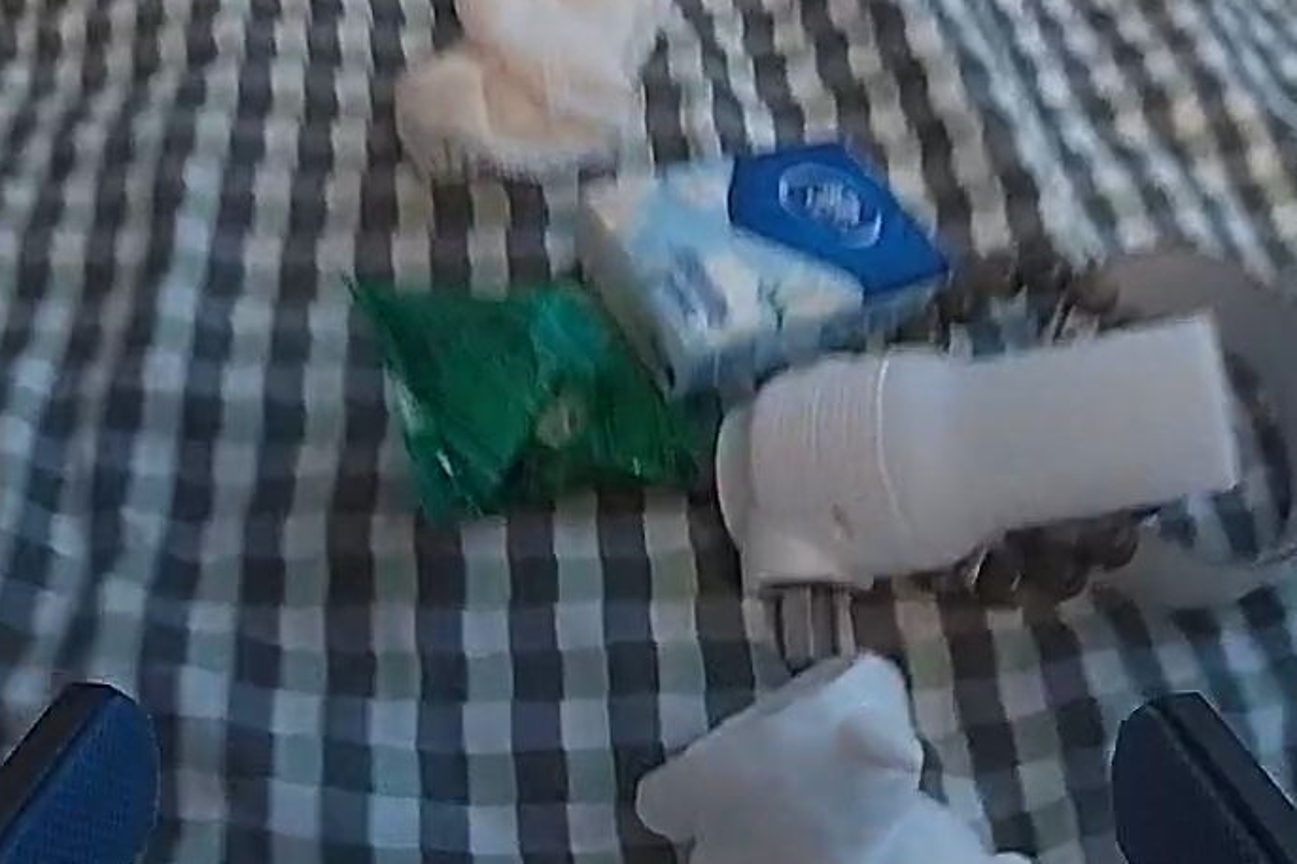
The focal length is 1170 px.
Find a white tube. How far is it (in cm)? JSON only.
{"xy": [963, 464], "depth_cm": 20.2}
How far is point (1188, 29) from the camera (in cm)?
32.2
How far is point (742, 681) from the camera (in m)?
0.215
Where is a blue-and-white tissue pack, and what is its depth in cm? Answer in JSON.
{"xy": [774, 265], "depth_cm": 24.3}
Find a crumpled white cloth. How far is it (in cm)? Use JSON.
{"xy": [537, 48], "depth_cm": 26.4}
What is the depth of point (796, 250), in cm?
24.8
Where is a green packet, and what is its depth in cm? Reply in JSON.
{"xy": [537, 397], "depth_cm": 21.8}
